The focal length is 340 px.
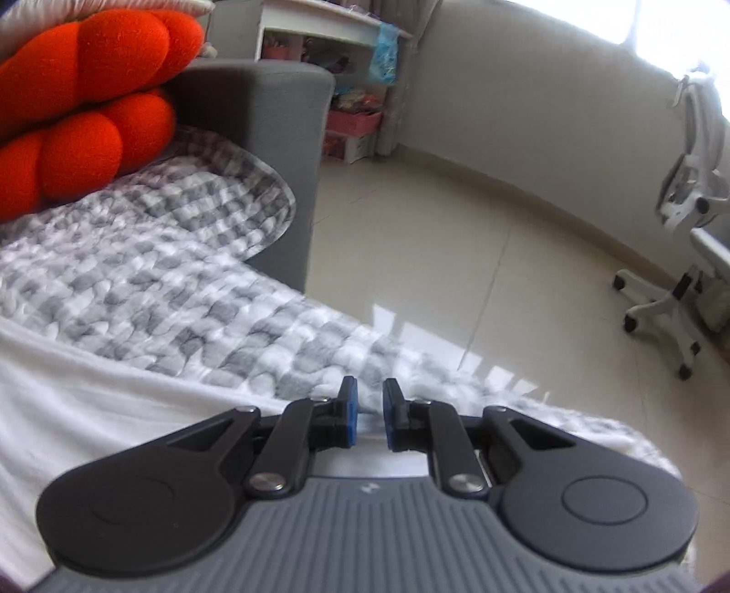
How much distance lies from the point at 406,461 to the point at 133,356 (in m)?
0.148

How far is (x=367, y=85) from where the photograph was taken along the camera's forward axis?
4.799 ft

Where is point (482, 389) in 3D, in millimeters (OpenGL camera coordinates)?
(72, -55, -200)

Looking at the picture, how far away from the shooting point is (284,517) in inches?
1.83

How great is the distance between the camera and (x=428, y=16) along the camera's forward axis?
1205 mm

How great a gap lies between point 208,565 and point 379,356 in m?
0.171

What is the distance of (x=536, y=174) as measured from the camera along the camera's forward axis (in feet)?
4.980

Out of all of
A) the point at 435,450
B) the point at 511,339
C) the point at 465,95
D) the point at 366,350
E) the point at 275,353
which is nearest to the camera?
the point at 435,450

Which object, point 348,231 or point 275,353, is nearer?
point 275,353

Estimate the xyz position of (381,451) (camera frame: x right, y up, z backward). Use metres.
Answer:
(0.006, -0.062, -0.132)

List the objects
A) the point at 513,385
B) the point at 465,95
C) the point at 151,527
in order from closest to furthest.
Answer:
the point at 151,527 < the point at 513,385 < the point at 465,95

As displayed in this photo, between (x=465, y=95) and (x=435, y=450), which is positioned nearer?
(x=435, y=450)

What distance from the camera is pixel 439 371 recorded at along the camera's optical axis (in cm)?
20.5

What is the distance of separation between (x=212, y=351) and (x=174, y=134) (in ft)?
1.216

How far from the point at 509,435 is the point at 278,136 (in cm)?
46.6

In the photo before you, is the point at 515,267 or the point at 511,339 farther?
the point at 515,267

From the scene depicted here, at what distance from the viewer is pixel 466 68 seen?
1370mm

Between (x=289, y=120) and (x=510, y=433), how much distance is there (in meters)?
0.476

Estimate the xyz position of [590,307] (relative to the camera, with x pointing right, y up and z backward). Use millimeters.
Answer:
(801, -18, -1029)

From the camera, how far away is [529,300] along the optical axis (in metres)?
0.987

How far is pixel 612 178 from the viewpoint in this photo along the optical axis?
4.318ft

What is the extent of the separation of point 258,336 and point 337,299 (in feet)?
2.148

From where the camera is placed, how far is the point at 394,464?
0.424 feet
